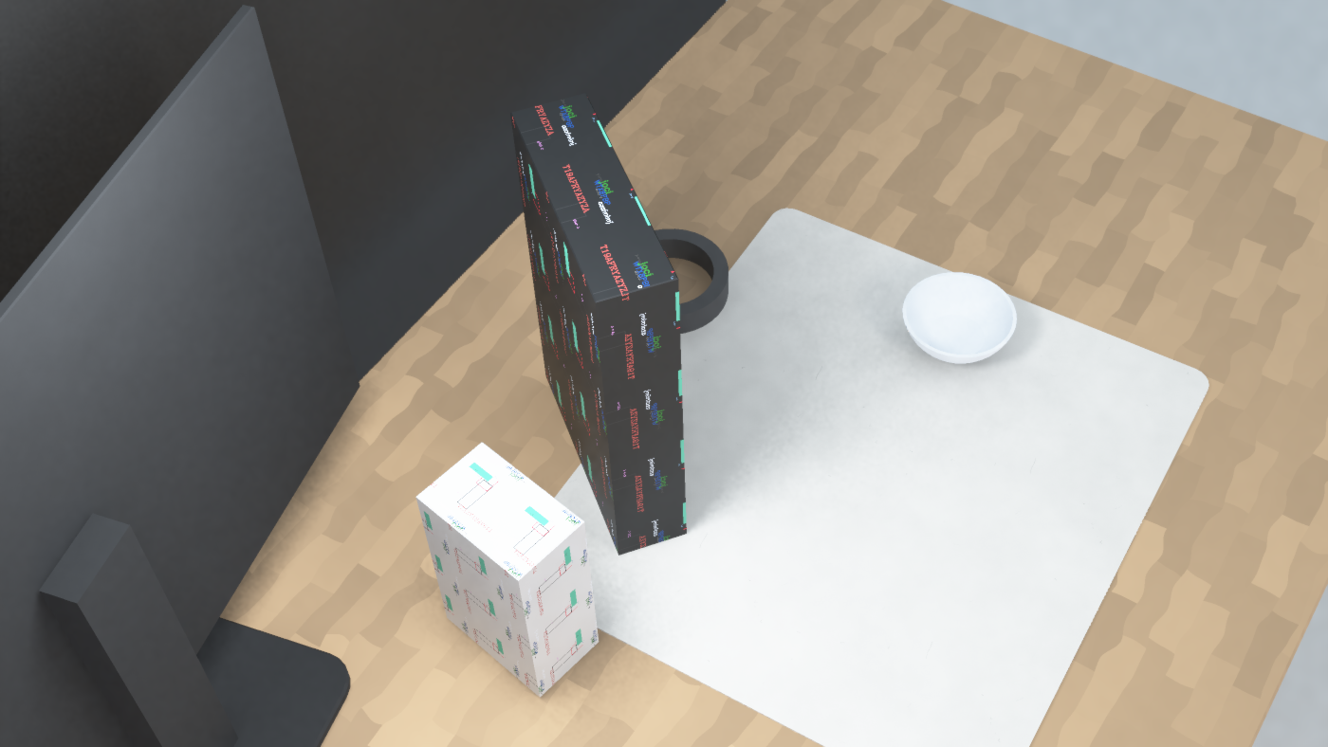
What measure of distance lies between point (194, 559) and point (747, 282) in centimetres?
54.8

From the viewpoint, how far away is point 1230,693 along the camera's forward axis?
1.16 m

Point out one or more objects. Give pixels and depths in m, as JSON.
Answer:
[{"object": "box", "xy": [510, 567], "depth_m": 1.054}]

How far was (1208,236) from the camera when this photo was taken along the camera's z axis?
1438mm

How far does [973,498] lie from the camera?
4.165 feet

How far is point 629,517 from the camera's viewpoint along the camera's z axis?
3.971ft

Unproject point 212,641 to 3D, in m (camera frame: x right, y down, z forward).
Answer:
(-0.331, 0.196, 1.199)

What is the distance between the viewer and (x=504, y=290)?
1.42 meters

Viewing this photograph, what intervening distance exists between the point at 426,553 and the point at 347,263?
0.979 ft

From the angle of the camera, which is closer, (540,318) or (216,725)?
(216,725)

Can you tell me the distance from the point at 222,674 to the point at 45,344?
0.39 metres

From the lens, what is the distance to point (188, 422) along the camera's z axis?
3.364 feet

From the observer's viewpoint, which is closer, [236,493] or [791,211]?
[236,493]

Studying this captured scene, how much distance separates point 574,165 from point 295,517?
38.6cm

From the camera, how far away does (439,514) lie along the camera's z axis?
1.08m

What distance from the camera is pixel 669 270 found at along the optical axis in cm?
103.2

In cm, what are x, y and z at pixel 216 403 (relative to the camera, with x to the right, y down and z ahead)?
(-28.8, 1.9, 105.4)
